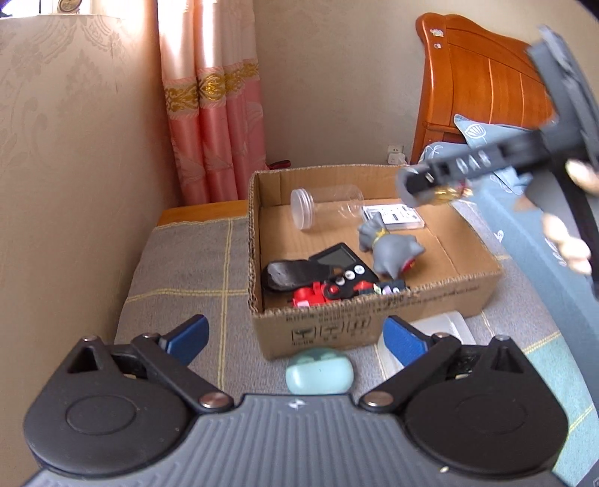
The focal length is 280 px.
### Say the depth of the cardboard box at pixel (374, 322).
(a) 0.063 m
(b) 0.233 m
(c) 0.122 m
b

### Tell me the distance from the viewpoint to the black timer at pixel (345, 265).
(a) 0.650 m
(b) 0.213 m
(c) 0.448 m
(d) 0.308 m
d

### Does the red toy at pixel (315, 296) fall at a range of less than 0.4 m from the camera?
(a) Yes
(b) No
a

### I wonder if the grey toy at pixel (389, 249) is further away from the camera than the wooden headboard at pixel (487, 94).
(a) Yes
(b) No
b

